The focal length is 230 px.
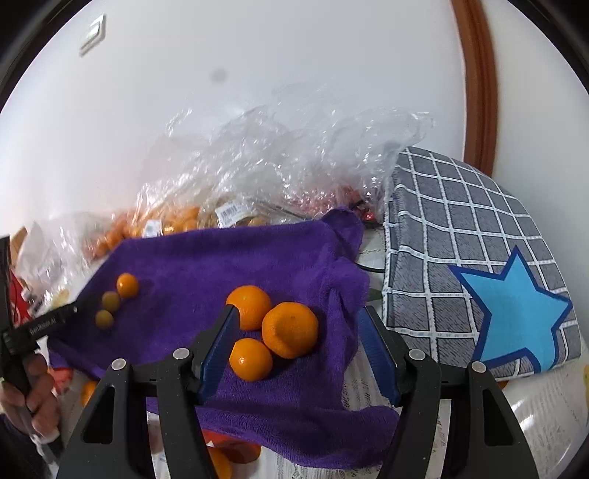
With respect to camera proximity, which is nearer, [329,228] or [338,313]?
[338,313]

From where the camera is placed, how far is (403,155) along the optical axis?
0.909 feet

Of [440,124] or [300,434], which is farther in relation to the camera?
[440,124]

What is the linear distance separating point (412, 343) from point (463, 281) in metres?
0.090

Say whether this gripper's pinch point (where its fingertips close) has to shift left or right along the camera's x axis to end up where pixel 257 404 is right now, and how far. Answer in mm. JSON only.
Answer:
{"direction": "left", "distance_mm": 29}

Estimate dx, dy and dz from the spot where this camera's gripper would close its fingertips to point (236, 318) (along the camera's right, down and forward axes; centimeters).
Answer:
(-3.1, -0.2, -2.3)

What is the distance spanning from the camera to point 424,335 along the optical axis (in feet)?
0.459

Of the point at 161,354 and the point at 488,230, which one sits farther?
the point at 488,230

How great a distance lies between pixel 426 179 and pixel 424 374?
266 mm

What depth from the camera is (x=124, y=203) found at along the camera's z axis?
40.8 cm

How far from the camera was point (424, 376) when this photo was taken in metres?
0.059

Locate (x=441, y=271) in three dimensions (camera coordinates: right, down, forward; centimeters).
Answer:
(13.8, 2.0, 18.8)

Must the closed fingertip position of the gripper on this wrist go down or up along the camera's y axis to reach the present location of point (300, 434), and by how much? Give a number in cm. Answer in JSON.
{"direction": "down", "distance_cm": 5.9}

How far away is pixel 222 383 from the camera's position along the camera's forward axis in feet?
0.484

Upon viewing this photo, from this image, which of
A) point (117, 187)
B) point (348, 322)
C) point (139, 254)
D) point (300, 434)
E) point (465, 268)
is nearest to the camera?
point (300, 434)

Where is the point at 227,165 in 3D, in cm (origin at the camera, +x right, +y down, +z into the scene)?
(-11.2, -13.3, 33.3)

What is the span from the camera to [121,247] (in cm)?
28.2

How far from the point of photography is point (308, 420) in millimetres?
96

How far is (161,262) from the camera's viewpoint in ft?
0.920

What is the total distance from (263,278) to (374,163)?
0.560 feet

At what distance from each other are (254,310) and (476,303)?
0.630 feet

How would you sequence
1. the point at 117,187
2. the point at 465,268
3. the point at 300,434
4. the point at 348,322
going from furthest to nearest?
the point at 117,187 → the point at 465,268 → the point at 348,322 → the point at 300,434

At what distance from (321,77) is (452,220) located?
305 millimetres

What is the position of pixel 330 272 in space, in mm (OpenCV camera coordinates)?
(26, 18, 181)

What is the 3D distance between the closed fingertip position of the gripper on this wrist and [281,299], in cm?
8.3

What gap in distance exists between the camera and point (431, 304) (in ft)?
0.532

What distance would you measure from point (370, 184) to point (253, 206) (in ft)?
0.501
